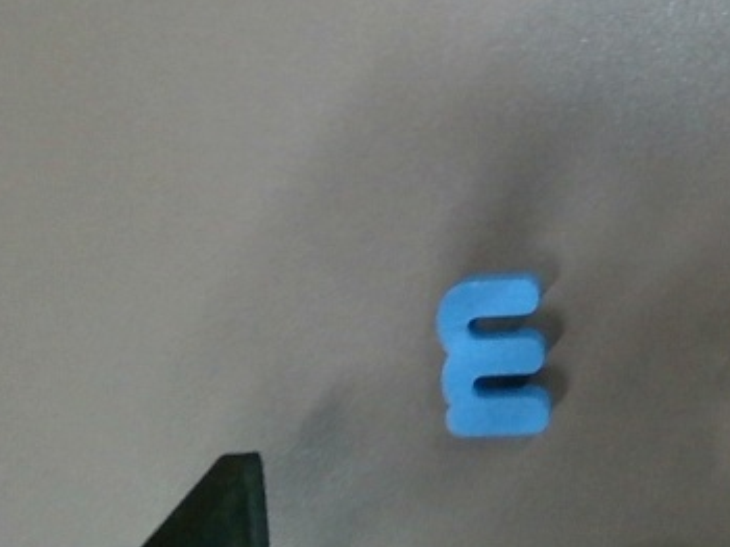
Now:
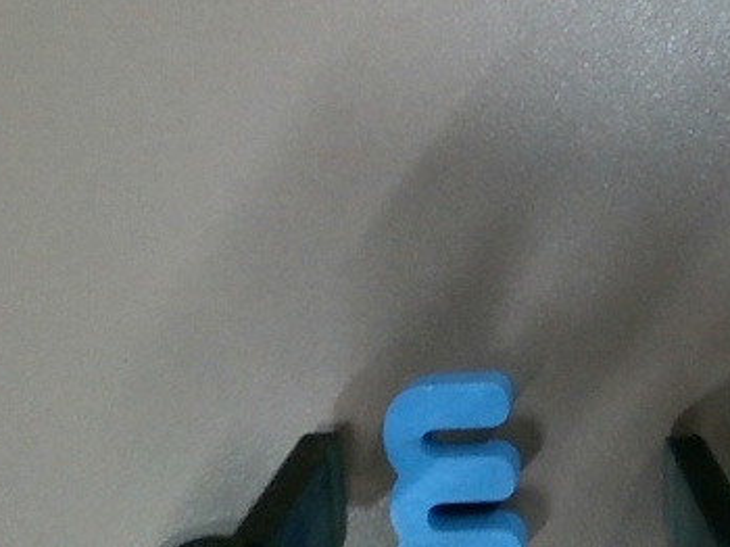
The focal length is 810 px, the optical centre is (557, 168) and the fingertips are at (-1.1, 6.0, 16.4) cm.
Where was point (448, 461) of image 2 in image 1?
[488, 342]
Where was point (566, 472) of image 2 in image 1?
[583, 353]
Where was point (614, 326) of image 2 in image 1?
[622, 236]
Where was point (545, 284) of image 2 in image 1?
[567, 202]
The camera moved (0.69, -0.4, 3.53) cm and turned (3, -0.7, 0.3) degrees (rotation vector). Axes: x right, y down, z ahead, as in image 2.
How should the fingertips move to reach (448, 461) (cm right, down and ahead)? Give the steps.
Match in image 1: (488, 342)
Lens distortion: small
With the camera's turn undone = (488, 342) rotated by (-3, 0.7, -0.3) degrees = (498, 387)
Disparity in y = 387 - 461 = -74 px
Pixels from centre = 387 - 168 = 219 px
Depth = (focal length * move down - pixels from centre * move ahead) / disparity = (810 * (-0.4) - 219 * 3.53) / (-74) = (-324 - 773.07) / (-74) = -1097.07 / (-74) = 14.8 cm
Right of the camera = (x - centre x) * depth / focal length = (448 - 557) * 14.8 / 810 = -2.0 cm
Down from the camera = (y - centre y) * depth / focal length = (461 - 168) * 14.8 / 810 = 5.4 cm
From the fingertips = (right, down, depth) - fingertips = (-2.0, 5.4, 14.8) - (-1.1, 6.0, 16.4) = (-0.9, -0.6, -1.6) cm
Would closing now pinch that exact spot? yes
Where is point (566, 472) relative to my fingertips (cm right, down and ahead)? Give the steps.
Match in image 1: (583, 353)
Lens distortion: small
With the camera's turn undone = (583, 353) rotated by (-3, 0.7, -0.3) degrees = (594, 398)
Disparity in y = 398 - 472 = -74 px
Pixels from centre = 398 - 168 = 230 px
Depth = (focal length * move down - pixels from centre * move ahead) / disparity = (810 * (-0.4) - 230 * 3.53) / (-74) = (-324 - 811.9) / (-74) = -1135.9 / (-74) = 15.4 cm
Right of the camera = (x - centre x) * depth / focal length = (566 - 557) * 15.4 / 810 = 0.2 cm
Down from the camera = (y - centre y) * depth / focal length = (472 - 168) * 15.4 / 810 = 5.8 cm
From the fingertips = (right, down, depth) - fingertips = (0.2, 5.8, 15.4) - (-1.1, 6.0, 16.4) = (1.3, -0.2, -1.0) cm
Would closing now pinch that exact spot? yes
